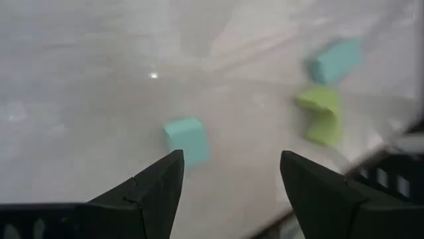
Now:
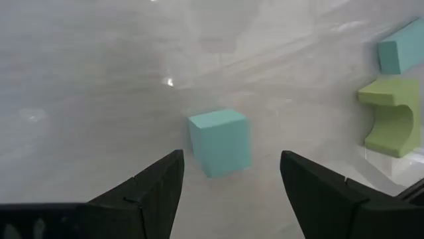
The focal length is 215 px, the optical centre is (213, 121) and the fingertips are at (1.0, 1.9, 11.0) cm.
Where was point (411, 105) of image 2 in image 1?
[334, 111]
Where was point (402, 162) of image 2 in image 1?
[329, 151]
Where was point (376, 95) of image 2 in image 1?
[310, 102]
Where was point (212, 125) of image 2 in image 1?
[180, 131]
